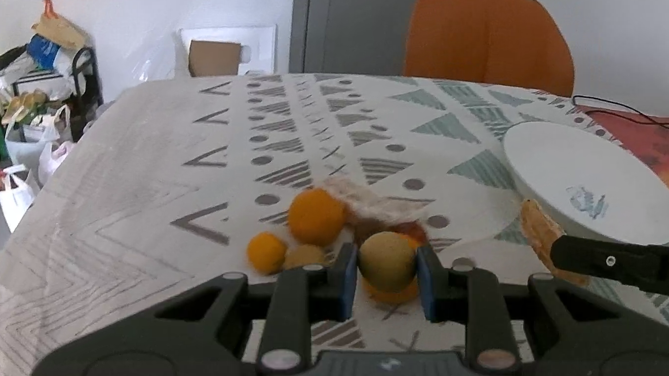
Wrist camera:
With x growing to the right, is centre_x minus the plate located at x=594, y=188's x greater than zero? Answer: no
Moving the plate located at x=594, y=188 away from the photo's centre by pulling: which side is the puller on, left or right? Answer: right
